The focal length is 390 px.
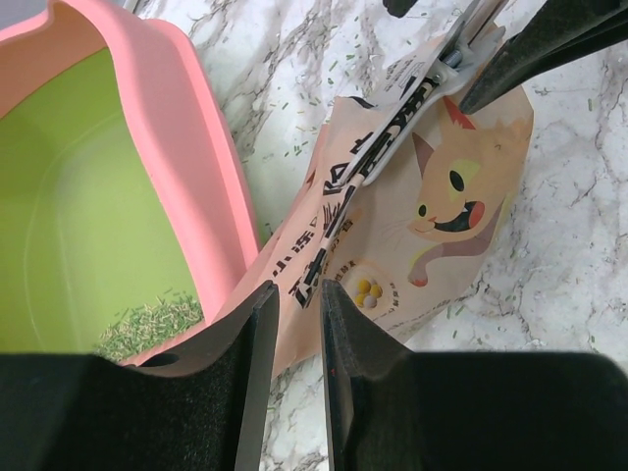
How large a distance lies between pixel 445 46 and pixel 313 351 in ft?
0.531

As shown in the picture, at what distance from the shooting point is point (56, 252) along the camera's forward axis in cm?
42.2

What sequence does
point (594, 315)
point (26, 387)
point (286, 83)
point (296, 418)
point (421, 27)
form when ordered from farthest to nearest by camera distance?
point (286, 83) → point (421, 27) → point (296, 418) → point (594, 315) → point (26, 387)

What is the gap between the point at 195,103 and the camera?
0.302 meters

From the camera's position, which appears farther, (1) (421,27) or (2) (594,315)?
(1) (421,27)

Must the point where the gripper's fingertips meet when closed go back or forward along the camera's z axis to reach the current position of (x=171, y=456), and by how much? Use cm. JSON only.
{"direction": "back", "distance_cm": 9.9}

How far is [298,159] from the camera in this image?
0.365 meters

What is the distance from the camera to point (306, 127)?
368 mm

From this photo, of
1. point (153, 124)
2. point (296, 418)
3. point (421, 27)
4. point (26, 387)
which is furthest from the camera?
point (421, 27)

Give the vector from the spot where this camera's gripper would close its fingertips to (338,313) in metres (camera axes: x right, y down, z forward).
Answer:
(0.013, 0.001, -0.044)

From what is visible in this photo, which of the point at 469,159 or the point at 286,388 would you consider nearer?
the point at 469,159

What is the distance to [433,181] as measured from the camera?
0.209 metres

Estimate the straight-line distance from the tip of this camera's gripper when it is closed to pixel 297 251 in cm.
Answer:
4.9

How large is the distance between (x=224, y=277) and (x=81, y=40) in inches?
9.94

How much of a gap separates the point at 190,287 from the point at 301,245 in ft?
0.711

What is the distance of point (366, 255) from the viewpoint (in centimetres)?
20.6

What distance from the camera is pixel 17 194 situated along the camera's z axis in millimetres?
410

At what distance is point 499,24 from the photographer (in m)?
0.327

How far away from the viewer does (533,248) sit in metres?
0.294

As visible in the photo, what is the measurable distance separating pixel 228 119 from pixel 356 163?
265 millimetres

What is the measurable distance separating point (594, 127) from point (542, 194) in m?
0.065

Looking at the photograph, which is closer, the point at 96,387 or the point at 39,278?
the point at 96,387

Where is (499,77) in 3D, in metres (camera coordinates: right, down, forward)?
(0.066, -0.059, 0.138)

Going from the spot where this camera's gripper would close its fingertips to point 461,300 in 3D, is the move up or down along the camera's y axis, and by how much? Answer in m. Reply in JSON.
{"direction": "down", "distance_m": 0.029}

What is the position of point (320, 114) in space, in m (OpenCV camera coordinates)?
(0.003, -0.120, 0.366)

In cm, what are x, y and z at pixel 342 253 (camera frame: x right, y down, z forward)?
(1.3, 0.7, 19.9)

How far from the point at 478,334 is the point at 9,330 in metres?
0.416
